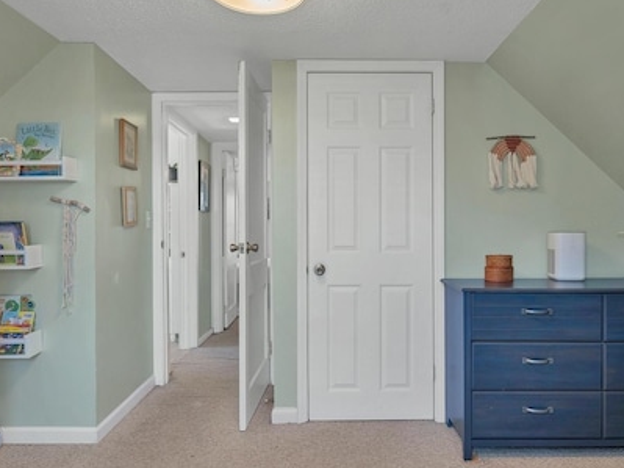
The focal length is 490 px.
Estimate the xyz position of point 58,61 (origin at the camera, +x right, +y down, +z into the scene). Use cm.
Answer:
(-131, -89, 262)

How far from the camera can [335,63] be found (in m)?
2.81

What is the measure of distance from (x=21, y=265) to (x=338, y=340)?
5.52 ft

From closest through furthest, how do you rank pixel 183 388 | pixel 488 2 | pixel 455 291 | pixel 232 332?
1. pixel 488 2
2. pixel 455 291
3. pixel 183 388
4. pixel 232 332

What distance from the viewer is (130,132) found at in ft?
10.0

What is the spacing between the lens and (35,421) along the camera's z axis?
2635 mm

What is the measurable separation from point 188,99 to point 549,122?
7.69ft

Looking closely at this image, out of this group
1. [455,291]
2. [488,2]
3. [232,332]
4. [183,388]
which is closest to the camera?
[488,2]

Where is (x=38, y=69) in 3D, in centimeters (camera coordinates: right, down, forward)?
(-142, -85, 263)

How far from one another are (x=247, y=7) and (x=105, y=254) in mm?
1632

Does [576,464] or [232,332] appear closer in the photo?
[576,464]

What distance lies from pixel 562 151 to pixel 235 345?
133 inches

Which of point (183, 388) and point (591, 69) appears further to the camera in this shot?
point (183, 388)

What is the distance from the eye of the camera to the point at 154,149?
3465mm

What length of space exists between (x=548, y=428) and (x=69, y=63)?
3005mm

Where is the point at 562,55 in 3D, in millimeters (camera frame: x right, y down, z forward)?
(1167, -828, 2236)

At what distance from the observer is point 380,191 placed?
9.21 ft

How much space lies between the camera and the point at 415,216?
110 inches

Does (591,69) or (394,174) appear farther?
(394,174)

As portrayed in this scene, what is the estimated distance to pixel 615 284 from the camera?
2369 mm

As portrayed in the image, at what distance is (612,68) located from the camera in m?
2.06

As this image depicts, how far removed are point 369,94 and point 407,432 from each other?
6.25 ft

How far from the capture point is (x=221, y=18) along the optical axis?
7.49ft
